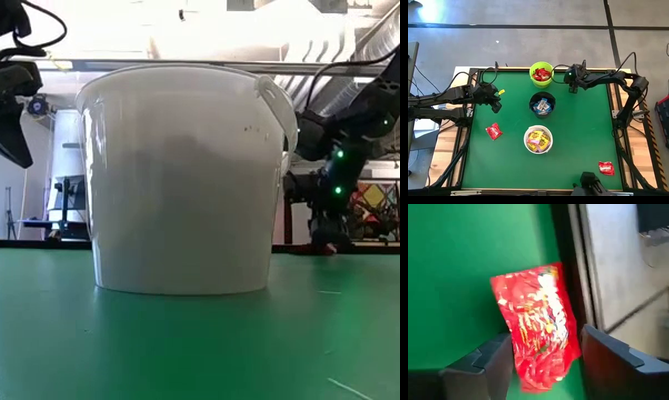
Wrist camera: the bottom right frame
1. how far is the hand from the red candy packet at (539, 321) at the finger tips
Approximately 14 mm
